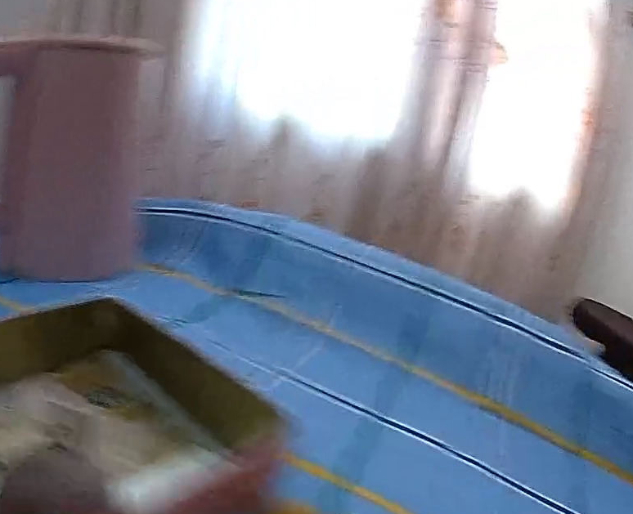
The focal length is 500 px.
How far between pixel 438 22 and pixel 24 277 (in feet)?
4.344

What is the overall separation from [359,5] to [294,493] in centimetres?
128.7

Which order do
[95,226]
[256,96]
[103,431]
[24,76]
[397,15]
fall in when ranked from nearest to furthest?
1. [103,431]
2. [24,76]
3. [95,226]
4. [256,96]
5. [397,15]

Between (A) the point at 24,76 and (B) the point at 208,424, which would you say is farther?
(A) the point at 24,76

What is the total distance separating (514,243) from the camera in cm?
199.1

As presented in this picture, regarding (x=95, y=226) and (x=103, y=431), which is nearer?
(x=103, y=431)

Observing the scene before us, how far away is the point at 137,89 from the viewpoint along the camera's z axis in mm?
393

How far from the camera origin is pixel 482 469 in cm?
28.4

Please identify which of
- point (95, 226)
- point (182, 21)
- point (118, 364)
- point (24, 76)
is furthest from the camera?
point (182, 21)

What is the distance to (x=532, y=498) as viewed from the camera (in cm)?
26.9

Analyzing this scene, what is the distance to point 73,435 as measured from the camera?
8.43 inches

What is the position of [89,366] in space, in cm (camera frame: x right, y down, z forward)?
(-13.3, 6.2, 26.9)

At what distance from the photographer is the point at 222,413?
0.230m

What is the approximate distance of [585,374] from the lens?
0.366m

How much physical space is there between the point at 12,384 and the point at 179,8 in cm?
93.7

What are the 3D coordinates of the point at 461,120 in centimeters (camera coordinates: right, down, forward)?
(47.3, -45.2, 153.1)

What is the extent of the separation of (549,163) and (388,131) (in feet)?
3.112

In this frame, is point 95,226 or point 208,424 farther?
point 95,226

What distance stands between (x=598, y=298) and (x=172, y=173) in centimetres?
211.8

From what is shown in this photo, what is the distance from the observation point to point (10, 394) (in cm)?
22.7

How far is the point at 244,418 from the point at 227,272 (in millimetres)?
242

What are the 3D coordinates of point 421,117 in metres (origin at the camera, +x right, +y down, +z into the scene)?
(0.312, -0.411, 1.397)

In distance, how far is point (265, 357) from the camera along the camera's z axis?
1.130 feet
